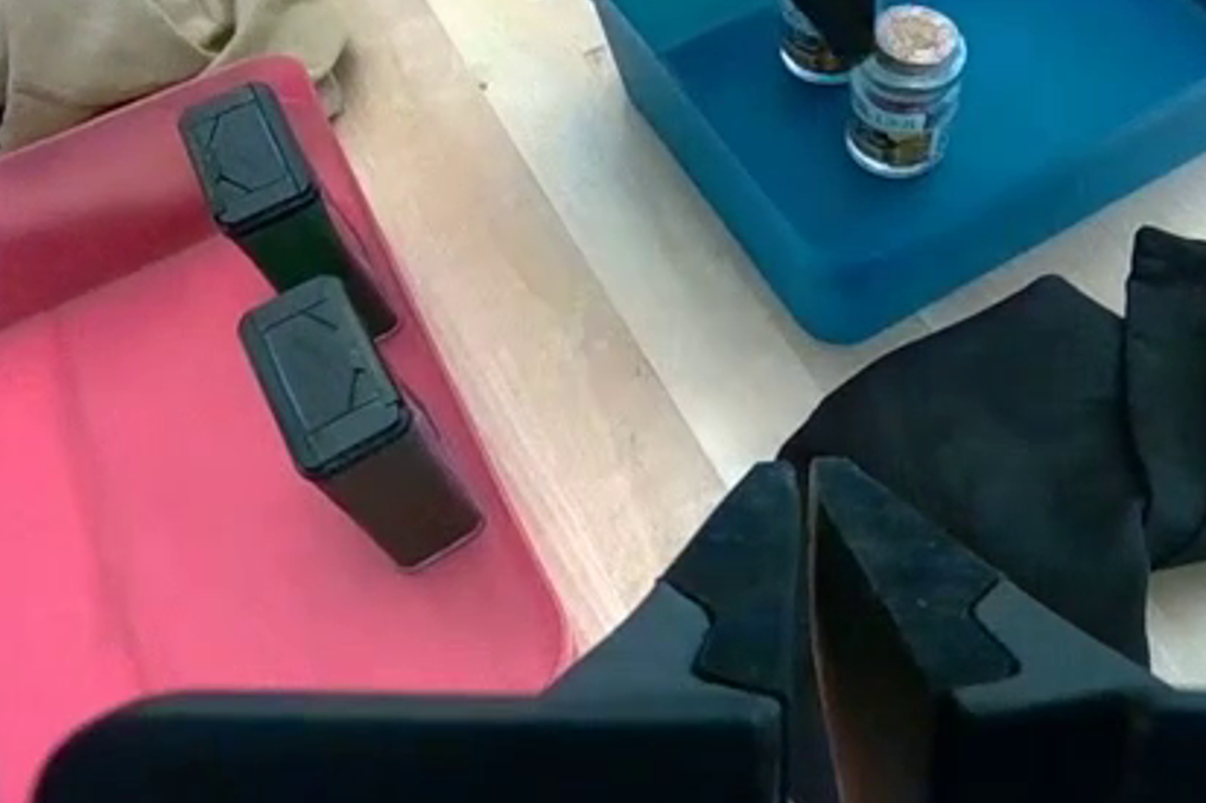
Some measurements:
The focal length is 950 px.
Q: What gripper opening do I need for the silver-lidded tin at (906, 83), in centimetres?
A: Around 3.9 cm, I'd say.
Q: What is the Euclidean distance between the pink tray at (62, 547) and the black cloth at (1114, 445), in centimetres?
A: ~33.6 cm
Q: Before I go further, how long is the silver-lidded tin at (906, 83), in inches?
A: My estimate is 2.5 in.
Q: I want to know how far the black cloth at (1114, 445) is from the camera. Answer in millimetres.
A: Depth: 260 mm.
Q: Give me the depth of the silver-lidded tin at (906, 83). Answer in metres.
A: Close to 0.330 m.
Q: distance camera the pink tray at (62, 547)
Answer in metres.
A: The depth is 0.313 m.
